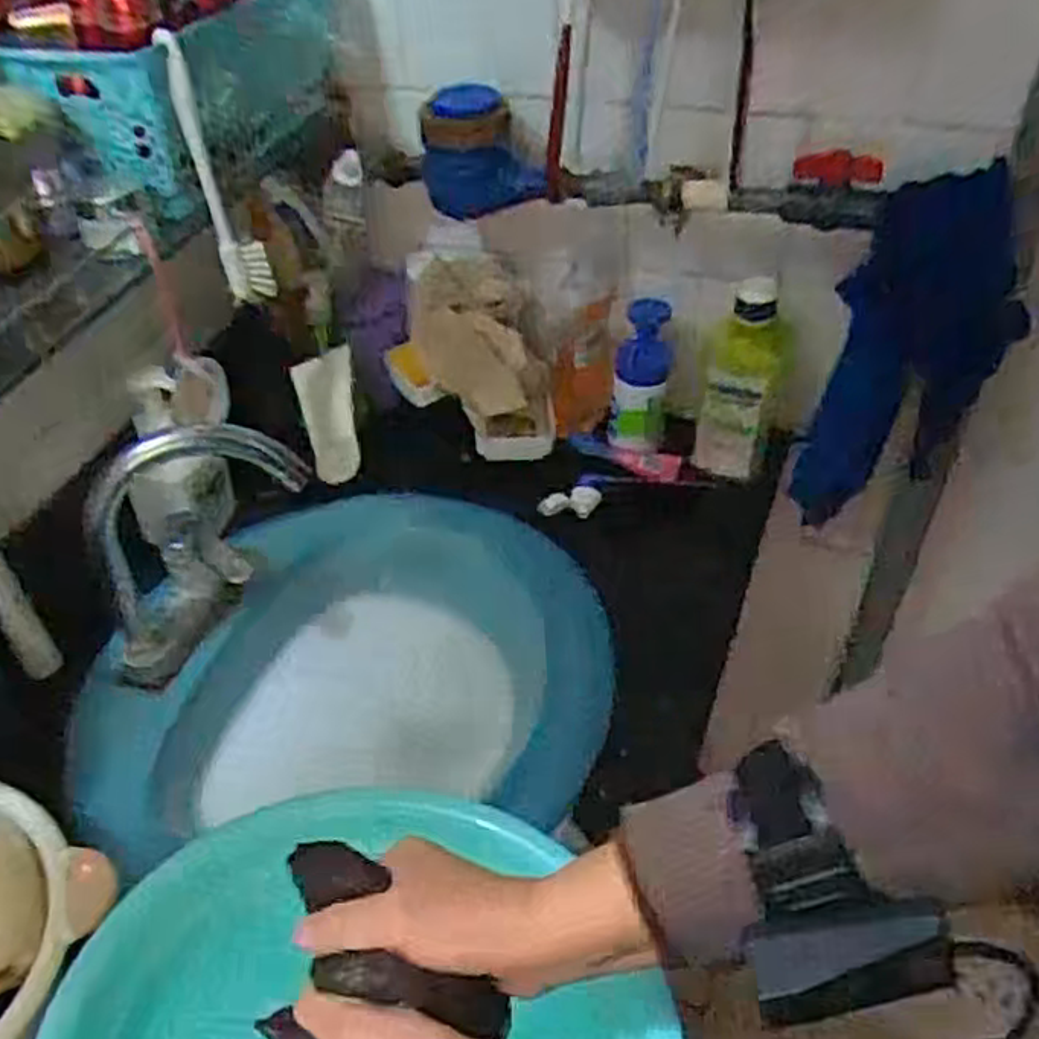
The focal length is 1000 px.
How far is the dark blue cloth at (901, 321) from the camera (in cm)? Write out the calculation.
Opposite edges: (910, 183), (824, 524)
Physical size across the line of sight ≈ 32.0 cm
Size in the image = √((910 − 824)² + (524 − 183)²) = 352 px
Distance = focal length × physical size / size in the image = 1000 × 32.0 / 352 = 90.9 cm
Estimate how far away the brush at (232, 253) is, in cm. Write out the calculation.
Opposite edges: (166, 28), (258, 303)
Physical size across the line of sight ≈ 22.2 cm
Size in the image = √((258 − 166)² + (303 − 28)²) = 290 px
Distance = focal length × physical size / size in the image = 1000 × 22.2 / 290 = 76.6 cm
